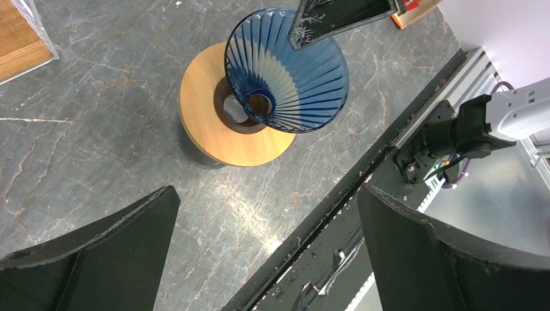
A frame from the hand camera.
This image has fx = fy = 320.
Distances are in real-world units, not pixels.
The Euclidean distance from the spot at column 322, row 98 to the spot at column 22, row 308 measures twenty-two centimetres.
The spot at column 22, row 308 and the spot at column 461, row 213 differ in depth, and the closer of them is the spot at column 22, row 308.
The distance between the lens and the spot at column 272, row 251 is forty-five centimetres.
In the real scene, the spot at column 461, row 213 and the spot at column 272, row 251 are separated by forty-one centimetres, point to point.
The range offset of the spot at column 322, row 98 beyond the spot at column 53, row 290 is eighteen centimetres.
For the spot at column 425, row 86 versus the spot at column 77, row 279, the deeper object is the spot at column 425, row 86.
